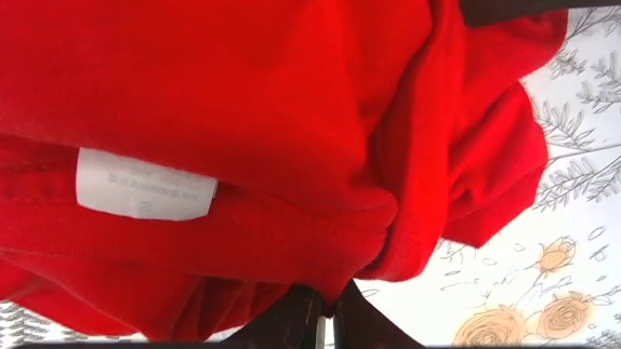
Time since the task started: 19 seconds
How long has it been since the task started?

19 seconds

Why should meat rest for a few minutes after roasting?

Resting helps the meat keep more of its juices when it is cut.

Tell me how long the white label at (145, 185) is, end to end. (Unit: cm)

3.1 centimeters.

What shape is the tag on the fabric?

Roughly rectangular with rounded corners

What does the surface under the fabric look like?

White with printed flowers and leaves

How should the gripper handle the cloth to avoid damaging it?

Pinch a fold gently and lift it slowly so the fabric doesn't snag or tear.

